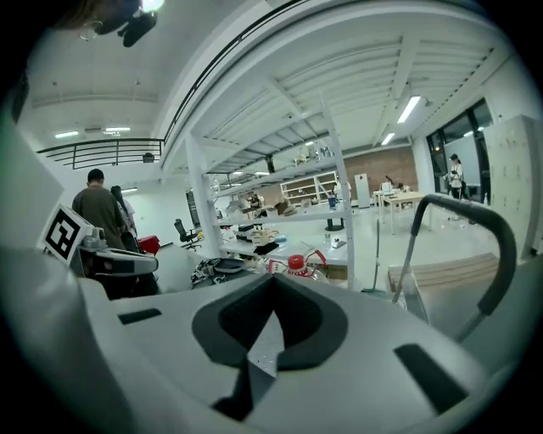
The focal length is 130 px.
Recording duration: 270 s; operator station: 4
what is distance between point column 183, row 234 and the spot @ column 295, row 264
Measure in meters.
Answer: 4.8 m
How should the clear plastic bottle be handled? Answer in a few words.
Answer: Grip gently and keep it upright
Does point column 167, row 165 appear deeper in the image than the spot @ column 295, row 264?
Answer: Yes
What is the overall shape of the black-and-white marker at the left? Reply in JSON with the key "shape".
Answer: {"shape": "square"}
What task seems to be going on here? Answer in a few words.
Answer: Moving a gripper around a workshop
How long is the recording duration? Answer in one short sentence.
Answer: The recording duration is 270 s.
